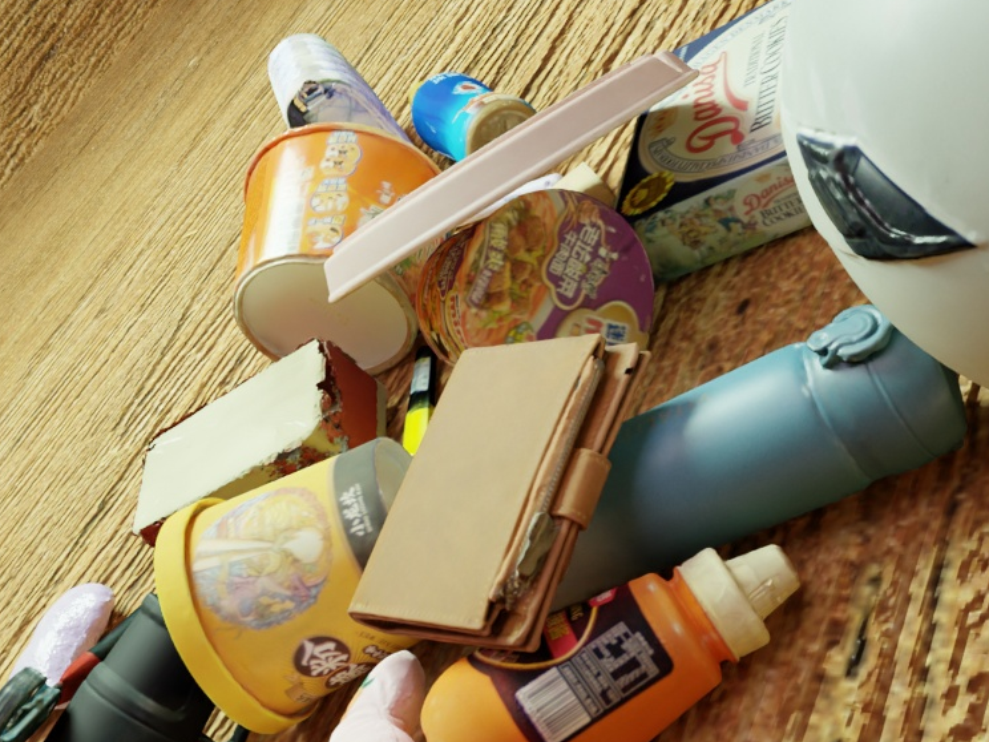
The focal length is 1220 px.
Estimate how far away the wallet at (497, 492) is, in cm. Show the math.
Edge pixels: (567, 338), (436, 641)
Actual size across the view: about 13.3 cm
Apparent size = sqrt((567 - 436)^2 + (641 - 338)^2) = 330 px
Depth = focal length * actual size / apparent size = 1220 * 13.3 / 330 = 49.2 cm
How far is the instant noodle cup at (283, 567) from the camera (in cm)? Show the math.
Edge pixels: (283, 476), (283, 729)
Actual size across the view: about 12.2 cm
Apparent size = 729 - 476 = 253 px
Depth = focal length * actual size / apparent size = 1220 * 12.2 / 253 = 58.8 cm
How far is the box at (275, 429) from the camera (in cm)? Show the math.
Edge pixels: (134, 514), (386, 395)
Actual size across the view: about 17.3 cm
Apparent size = sqrt((386 - 134)^2 + (514 - 395)^2) = 279 px
Depth = focal length * actual size / apparent size = 1220 * 17.3 / 279 = 75.6 cm
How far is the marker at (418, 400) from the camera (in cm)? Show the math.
Edge pixels: (429, 347), (411, 454)
Actual size across the view: about 6.6 cm
Apparent size = sqrt((429 - 411)^2 + (454 - 347)^2) = 109 px
Depth = focal length * actual size / apparent size = 1220 * 6.6 / 109 = 73.9 cm
